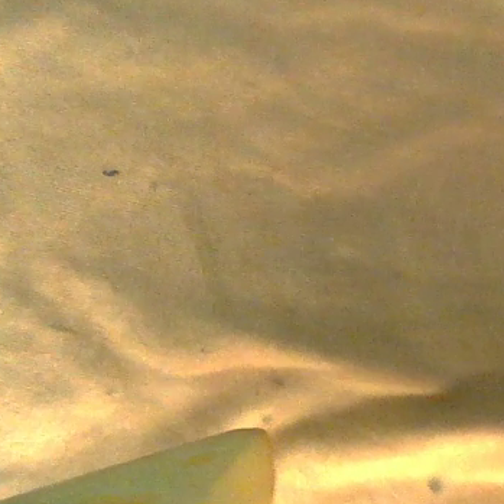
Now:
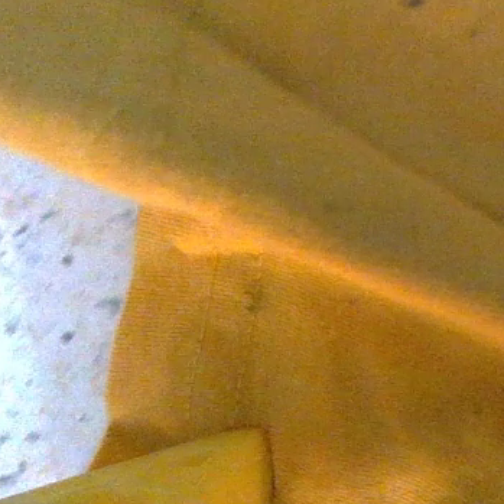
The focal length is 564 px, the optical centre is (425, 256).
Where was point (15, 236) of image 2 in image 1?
out of view
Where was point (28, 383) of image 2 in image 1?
out of view
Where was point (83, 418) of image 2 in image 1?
out of view
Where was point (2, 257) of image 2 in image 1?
out of view
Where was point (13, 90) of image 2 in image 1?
out of view
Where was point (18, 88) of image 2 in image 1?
out of view
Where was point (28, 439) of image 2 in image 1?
out of view
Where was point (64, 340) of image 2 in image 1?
out of view
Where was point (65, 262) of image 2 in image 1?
out of view
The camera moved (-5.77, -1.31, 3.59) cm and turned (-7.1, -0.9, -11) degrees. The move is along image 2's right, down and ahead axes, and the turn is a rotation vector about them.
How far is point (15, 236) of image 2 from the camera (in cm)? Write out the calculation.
Same point in image 1: out of view, so can't triangulate
Depth by eye ≈ 9.0 cm
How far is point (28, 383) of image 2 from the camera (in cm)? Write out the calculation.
Same point in image 1: out of view, so can't triangulate
Depth by eye ≈ 9.3 cm
